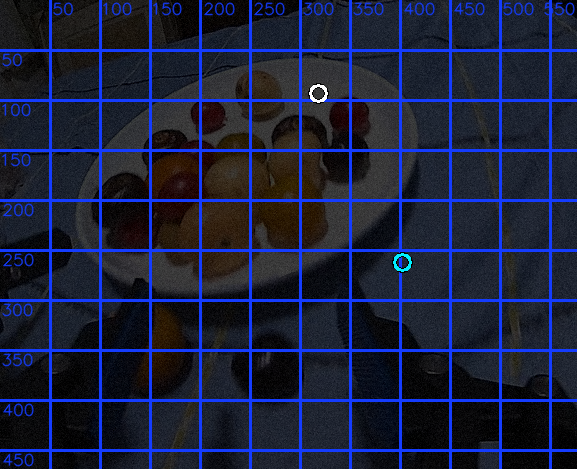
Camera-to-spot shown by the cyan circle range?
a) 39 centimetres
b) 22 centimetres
b
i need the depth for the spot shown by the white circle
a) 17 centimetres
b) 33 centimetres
b
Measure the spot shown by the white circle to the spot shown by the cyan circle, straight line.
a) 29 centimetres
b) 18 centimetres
b
